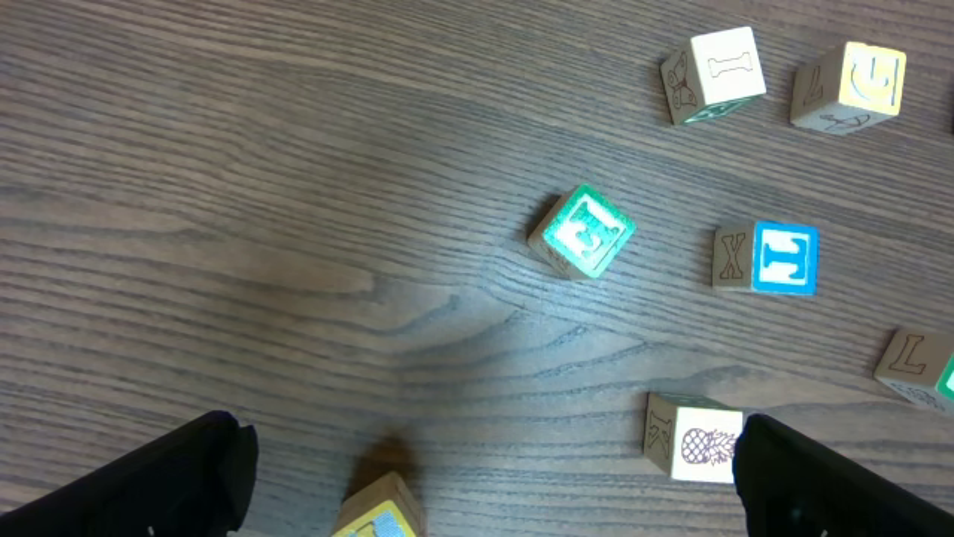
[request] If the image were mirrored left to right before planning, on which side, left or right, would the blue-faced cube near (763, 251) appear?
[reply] left
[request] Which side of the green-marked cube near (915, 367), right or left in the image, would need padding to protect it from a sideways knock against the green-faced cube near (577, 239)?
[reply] left
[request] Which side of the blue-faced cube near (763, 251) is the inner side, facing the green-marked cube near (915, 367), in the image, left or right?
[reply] right
